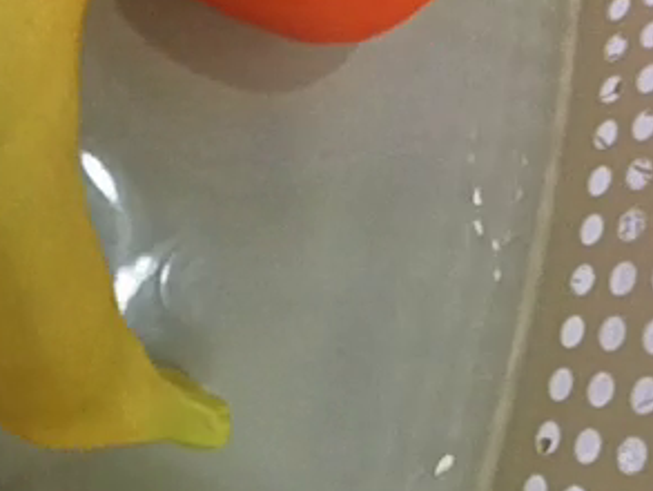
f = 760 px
The range from the camera to the spot at (217, 50) is 19 cm.
The scene depth at the spot at (640, 472) is 17 cm.
The spot at (230, 181) lies at roughly 19 cm from the camera.
The distance from the spot at (498, 210) to the spot at (148, 1) is 11 cm.
In this image, the depth of the spot at (112, 150) is roughly 18 cm.
The distance between the lens and the spot at (498, 210) is 22 cm.
The estimated depth of the spot at (148, 1) from the camera is 18 cm.
The spot at (629, 302) appears at a camera distance of 19 cm.
